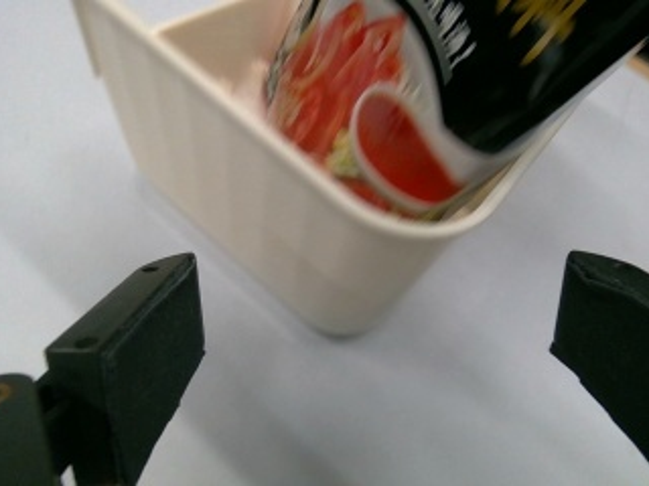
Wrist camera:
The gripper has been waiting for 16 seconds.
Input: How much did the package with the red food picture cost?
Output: I can't tell its price from the photo.
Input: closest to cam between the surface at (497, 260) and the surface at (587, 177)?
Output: surface at (497, 260)
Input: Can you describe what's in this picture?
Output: A cream plastic bin holding a shiny food package with black, white and red printing sits on a pale surface, with two dark gripper fingers in the foreground.
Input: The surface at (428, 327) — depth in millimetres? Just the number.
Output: 191
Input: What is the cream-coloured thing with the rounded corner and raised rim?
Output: A plastic bin
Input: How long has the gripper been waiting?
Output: It has been waiting for 16 seconds.
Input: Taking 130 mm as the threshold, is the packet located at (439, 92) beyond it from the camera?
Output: nope
